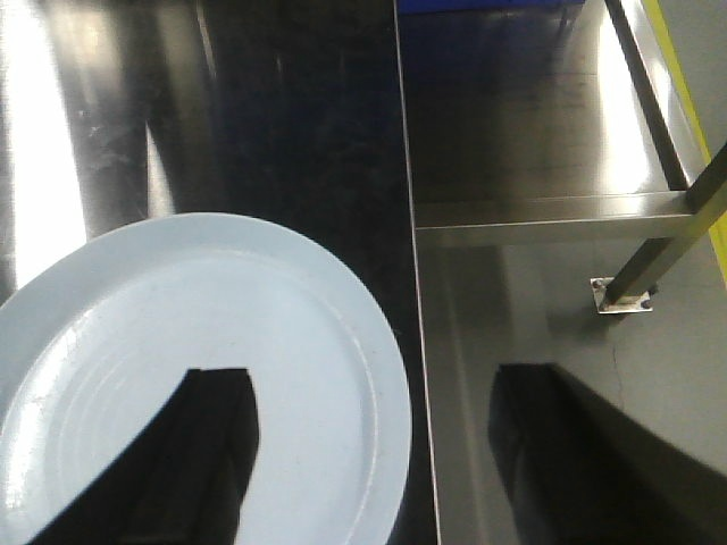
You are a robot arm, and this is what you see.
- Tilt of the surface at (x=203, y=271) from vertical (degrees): 80
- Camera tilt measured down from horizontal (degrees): 62
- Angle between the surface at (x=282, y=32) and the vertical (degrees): 90
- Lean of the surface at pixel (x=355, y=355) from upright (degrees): 63
